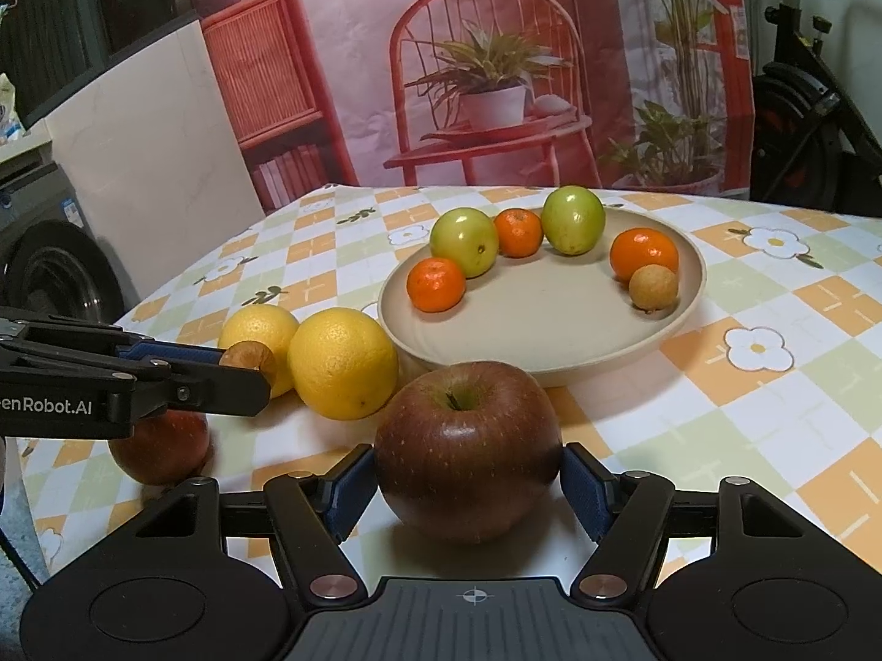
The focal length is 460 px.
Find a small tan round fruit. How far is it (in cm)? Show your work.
Position in the image: (654, 287)
Endpoints: (653, 264), (653, 312)
Apparent span = 312 - 264 = 48 px
True span ≈ 2.6 cm
Depth = focal length · true span / apparent span = 460 · 2.6 / 48 = 24.9 cm
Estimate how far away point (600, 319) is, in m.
0.253
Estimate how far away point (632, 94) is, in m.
0.886
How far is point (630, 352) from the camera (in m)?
0.190
